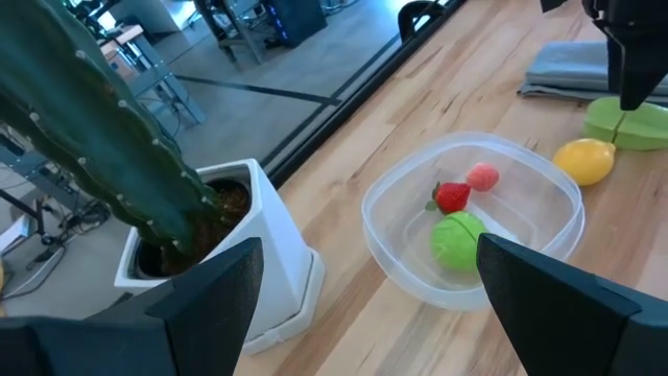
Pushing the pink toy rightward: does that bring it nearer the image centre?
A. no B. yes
A. no
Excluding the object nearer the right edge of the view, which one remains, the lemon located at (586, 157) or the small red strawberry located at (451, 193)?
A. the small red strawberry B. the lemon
A. the small red strawberry
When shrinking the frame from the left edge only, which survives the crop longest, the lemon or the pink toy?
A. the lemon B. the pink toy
A. the lemon
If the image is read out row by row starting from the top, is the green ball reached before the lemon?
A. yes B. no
B. no
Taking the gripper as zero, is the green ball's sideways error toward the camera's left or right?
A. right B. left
A. right
